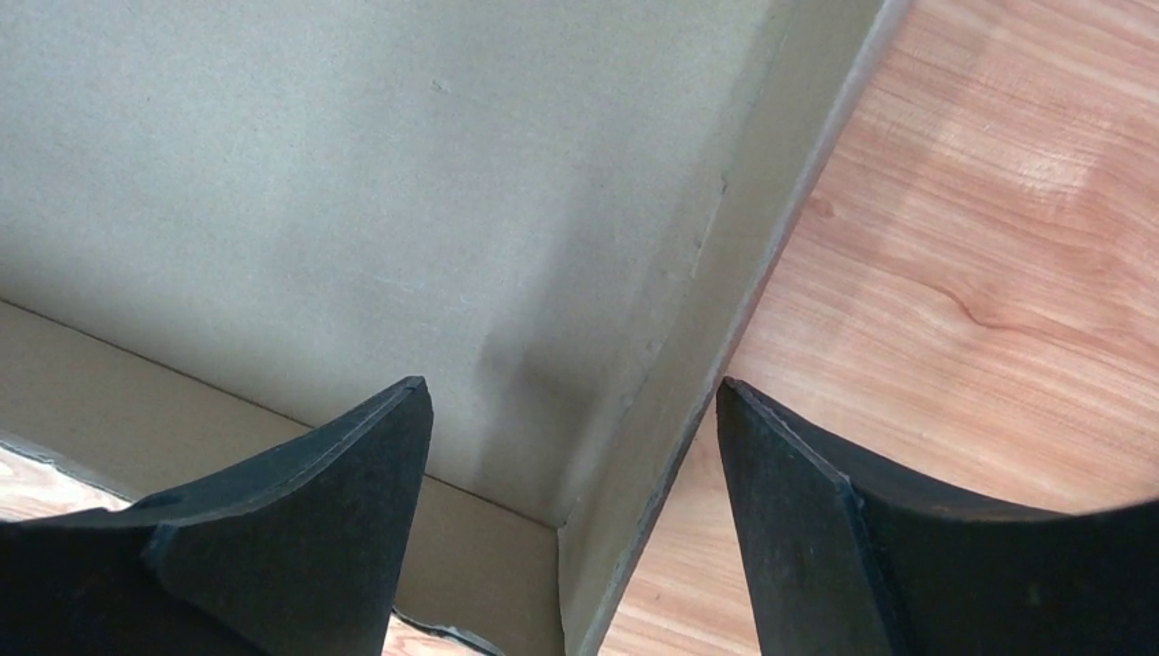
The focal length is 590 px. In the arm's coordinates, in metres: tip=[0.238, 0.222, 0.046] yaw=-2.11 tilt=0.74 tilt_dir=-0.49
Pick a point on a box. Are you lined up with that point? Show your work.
Box: at (343, 194)
Where the gripper would land if lowered vertically: (561, 367)
Offset right in the picture ≈ -0.065 m
Offset up in the picture ≈ 0.053 m
Picture right, in the arm's axes = (cos(yaw), sin(yaw)) = (cos(-2.11), sin(-2.11)) = (-0.513, -0.858)
Picture up, in the arm's axes = (-sin(yaw), cos(yaw)) = (0.858, -0.513)
Move = offset right * picture right + offset up * picture up = -0.065 * (-0.513, -0.858) + 0.053 * (0.858, -0.513) = (0.079, 0.029) m
Target = tip + move = (0.238, 0.222) + (0.079, 0.029) = (0.317, 0.251) m
Distance to move = sqrt(0.079^2 + 0.029^2) = 0.084 m
Lined up (within 0.02 m)? 0.084 >= 0.02, so no
